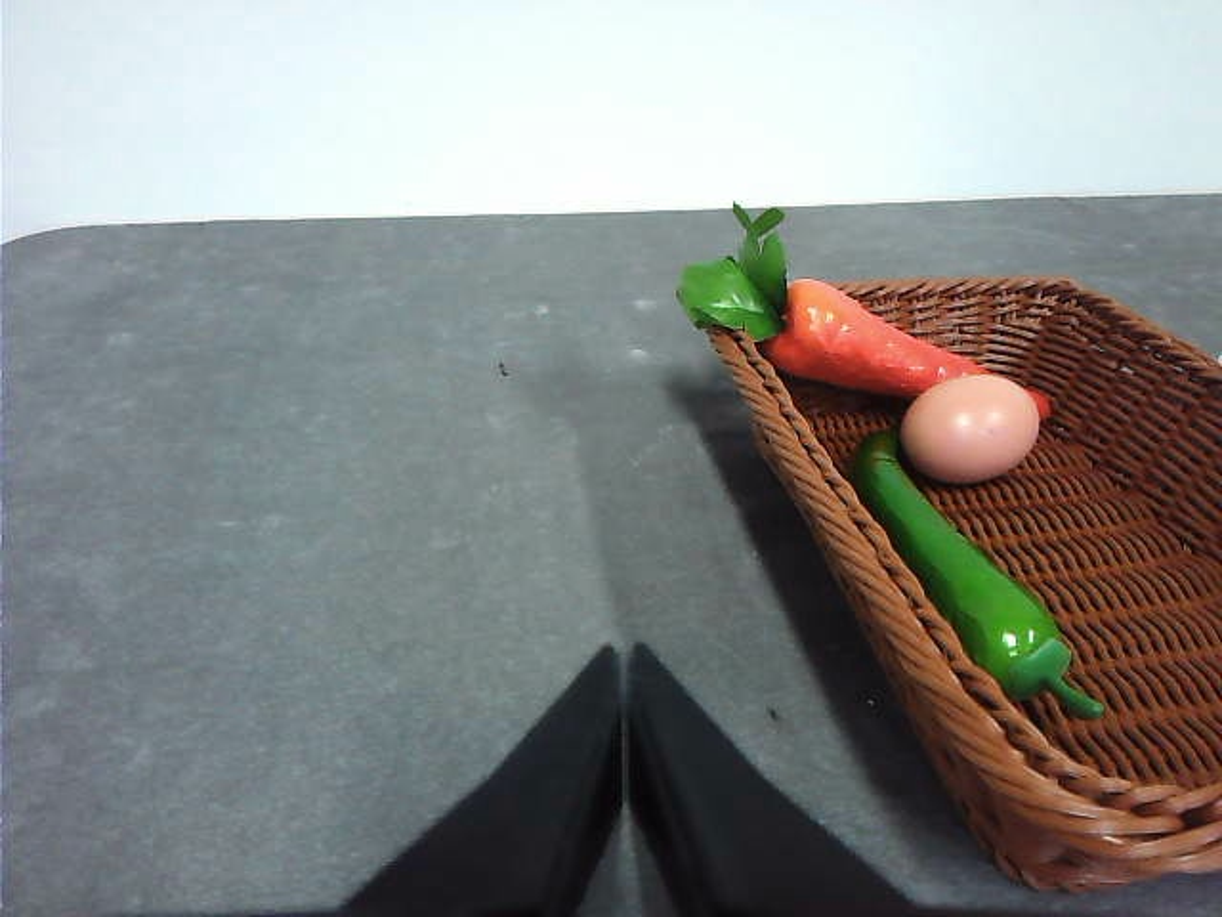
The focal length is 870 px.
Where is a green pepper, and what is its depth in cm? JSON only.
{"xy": [1007, 631], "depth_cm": 25.2}
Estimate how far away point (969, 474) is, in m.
0.352
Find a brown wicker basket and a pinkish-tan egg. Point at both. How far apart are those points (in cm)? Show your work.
Brown wicker basket: at (1104, 520), depth ≈ 35.0 cm
Pinkish-tan egg: at (969, 428), depth ≈ 34.6 cm
Offset in the image plane ≈ 6.7 cm
Depth offset = 35.0 - 34.6 = 0.4 cm
Distance = √(offset in the image plane² + depth offset²) = √(6.7² + 0.4²) = 6.7 cm
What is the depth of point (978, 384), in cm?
35.6
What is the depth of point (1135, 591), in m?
0.314
